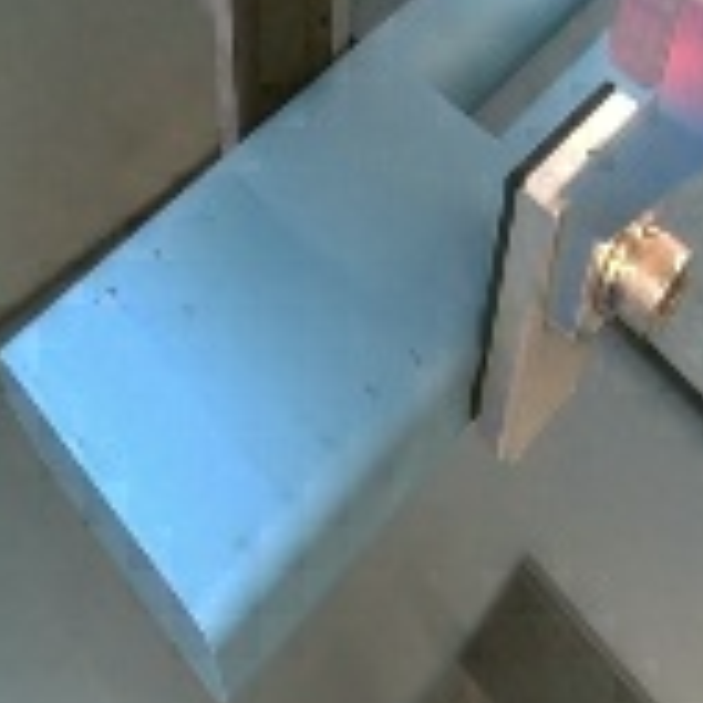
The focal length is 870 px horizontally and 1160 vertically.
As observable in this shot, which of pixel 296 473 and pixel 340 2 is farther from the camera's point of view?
pixel 340 2

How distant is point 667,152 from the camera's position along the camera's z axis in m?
0.109

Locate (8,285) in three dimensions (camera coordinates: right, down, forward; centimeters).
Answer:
(-14.4, -2.1, 36.2)

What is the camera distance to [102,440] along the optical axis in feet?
0.422

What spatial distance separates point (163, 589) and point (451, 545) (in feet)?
0.778

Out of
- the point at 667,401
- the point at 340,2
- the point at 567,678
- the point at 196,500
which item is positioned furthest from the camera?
the point at 340,2

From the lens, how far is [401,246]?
148 millimetres

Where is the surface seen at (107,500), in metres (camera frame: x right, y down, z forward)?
(-0.036, 0.016, 0.125)

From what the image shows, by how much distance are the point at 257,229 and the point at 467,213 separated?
3.6 cm

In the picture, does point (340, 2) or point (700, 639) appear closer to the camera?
point (700, 639)

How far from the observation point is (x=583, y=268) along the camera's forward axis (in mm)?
117

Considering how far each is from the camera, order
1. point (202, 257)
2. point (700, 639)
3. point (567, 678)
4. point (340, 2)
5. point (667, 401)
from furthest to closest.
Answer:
1. point (340, 2)
2. point (667, 401)
3. point (700, 639)
4. point (567, 678)
5. point (202, 257)

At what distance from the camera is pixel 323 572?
0.434 ft

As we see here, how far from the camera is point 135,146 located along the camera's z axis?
0.391m

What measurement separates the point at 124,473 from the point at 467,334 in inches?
2.21

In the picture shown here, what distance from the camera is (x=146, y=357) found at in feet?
0.446

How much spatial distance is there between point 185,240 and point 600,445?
0.271 metres

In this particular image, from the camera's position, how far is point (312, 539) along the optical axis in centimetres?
12.5

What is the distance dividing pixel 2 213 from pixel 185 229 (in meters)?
0.241

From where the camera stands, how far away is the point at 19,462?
340mm

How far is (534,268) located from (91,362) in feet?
0.223

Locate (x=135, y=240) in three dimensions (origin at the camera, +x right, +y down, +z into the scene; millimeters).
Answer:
(-37, -14, 147)

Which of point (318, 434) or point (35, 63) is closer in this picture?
point (318, 434)
